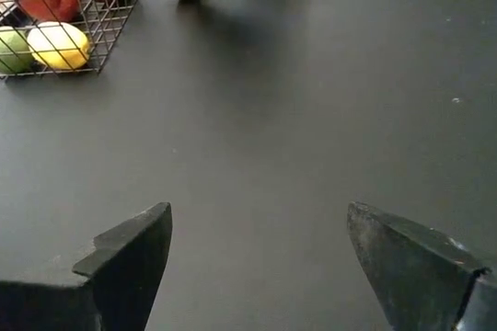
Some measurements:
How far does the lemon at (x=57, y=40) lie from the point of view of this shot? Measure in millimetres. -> 325 mm
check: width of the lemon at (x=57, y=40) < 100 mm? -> yes
